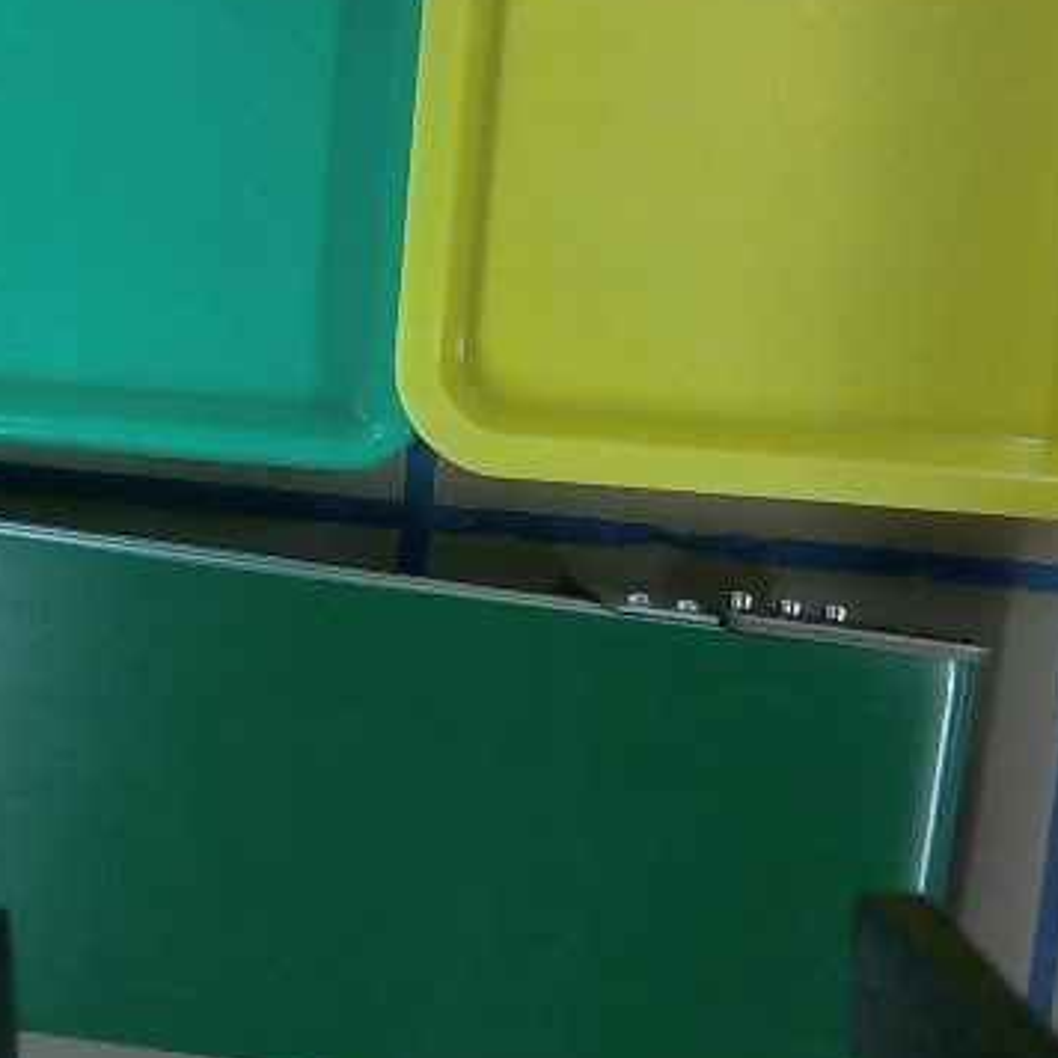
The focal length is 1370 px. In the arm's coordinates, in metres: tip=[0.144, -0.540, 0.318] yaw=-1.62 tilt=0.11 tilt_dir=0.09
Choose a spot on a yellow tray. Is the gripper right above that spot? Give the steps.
Yellow tray: at (818, 111)
Spot straight below the gripper: (378, 642)
Error right in the image: about 0.155 m
Error up in the image: about 0.172 m
Image right, in the arm's axes = (cos(yaw), sin(yaw)) = (cos(-1.62), sin(-1.62)) = (-0.049, -0.999)
Image up, in the arm's axes = (-sin(yaw), cos(yaw)) = (0.999, -0.049)
Move = error right * image right + error up * image up = 0.155 * (-0.049, -0.999) + 0.172 * (0.999, -0.049) = (0.164, -0.163) m
Goal = tip + move = (0.144, -0.540) + (0.164, -0.163) = (0.308, -0.703) m
Length of the move = sqrt(0.164^2 + (-0.163)^2) = 0.231 m
Lined up (within 0.02 m)? 0.231 >= 0.02, so no
